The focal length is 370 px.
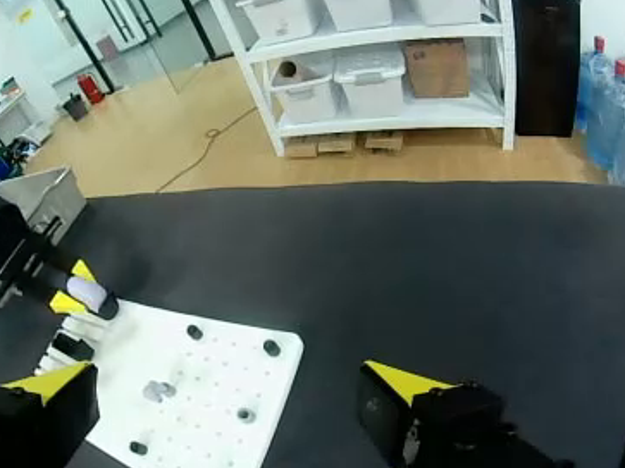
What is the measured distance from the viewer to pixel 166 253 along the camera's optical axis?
41.8cm

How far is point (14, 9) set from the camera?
9.030 feet

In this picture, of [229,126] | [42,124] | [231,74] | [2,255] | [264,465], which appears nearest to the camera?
[264,465]

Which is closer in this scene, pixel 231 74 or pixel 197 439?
pixel 197 439

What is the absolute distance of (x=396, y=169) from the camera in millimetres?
1589

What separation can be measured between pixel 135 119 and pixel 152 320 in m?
3.14

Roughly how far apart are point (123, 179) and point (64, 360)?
217.1 centimetres

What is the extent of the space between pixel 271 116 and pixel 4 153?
3.37 m

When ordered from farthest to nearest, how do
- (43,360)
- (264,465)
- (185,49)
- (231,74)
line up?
(185,49)
(231,74)
(43,360)
(264,465)

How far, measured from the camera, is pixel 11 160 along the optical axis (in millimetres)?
2941

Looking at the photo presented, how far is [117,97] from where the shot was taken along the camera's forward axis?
12.020 ft

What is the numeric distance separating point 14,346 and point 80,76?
181.32 inches

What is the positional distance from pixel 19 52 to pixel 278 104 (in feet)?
13.32

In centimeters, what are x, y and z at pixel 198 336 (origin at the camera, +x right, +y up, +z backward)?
(-10.2, -9.4, -31.2)

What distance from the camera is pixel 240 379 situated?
27.9 centimetres

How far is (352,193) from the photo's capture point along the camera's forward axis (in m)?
0.41

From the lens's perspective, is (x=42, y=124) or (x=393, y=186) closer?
(x=393, y=186)

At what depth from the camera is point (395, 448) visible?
0.08 metres

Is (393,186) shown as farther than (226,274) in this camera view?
Yes

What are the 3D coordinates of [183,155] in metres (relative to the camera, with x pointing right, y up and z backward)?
(-0.804, 0.505, -2.170)

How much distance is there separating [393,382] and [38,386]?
93 millimetres

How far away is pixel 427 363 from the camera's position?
0.26 metres

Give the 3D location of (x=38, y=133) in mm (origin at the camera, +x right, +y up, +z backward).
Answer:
(-3299, 1302, -3434)
